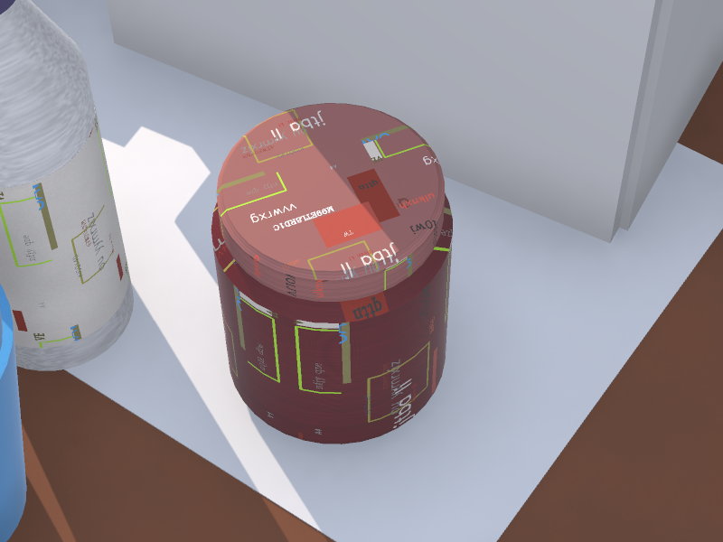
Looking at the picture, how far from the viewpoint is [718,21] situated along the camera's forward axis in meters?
0.620

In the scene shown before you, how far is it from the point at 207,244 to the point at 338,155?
0.118 meters

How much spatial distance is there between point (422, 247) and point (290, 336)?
50 mm

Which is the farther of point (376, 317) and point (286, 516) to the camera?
point (286, 516)

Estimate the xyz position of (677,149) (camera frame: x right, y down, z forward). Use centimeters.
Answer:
(12.3, -4.7, 64.3)

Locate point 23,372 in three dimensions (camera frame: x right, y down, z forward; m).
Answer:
(-0.120, 0.036, 0.585)

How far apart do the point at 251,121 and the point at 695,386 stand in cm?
20.3

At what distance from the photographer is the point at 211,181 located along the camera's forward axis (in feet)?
2.086

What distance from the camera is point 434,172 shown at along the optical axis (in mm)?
510

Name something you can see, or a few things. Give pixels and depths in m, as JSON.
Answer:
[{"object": "jar", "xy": [333, 271], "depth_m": 0.488}]

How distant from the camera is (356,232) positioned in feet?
1.628

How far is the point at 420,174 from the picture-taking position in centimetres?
50.9

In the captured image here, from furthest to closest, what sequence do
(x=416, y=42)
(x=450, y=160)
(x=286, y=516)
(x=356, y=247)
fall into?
1. (x=450, y=160)
2. (x=416, y=42)
3. (x=286, y=516)
4. (x=356, y=247)

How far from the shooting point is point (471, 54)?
0.577 m

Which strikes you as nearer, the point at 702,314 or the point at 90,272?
the point at 90,272

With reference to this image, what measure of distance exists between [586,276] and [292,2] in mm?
148

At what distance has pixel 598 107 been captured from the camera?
0.565 m

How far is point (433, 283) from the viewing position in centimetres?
51.3
